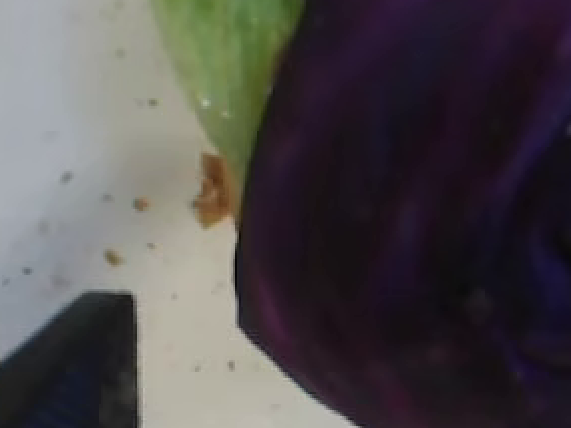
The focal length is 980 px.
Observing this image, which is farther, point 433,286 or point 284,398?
point 284,398

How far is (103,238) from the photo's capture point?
18.3 centimetres

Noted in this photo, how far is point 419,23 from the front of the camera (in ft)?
0.43

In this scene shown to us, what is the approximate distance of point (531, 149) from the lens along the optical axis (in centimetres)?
12.7

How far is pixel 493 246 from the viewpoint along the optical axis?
12.9 centimetres

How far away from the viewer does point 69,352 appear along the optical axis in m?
0.10

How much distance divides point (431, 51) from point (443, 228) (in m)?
0.02

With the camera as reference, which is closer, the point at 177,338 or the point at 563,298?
the point at 563,298

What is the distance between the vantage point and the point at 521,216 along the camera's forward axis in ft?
0.42

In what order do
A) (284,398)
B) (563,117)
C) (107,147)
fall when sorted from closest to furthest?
(563,117), (107,147), (284,398)

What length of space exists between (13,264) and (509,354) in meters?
0.09

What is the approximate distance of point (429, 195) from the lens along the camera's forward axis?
0.13m

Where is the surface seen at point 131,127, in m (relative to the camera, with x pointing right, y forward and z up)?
(-0.027, 0.174, 0.015)

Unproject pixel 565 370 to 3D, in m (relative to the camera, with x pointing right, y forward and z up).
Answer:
(0.039, 0.137, -0.022)

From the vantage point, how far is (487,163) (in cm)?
12.7

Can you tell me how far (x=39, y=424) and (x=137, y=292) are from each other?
95 millimetres

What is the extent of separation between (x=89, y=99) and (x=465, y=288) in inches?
3.03
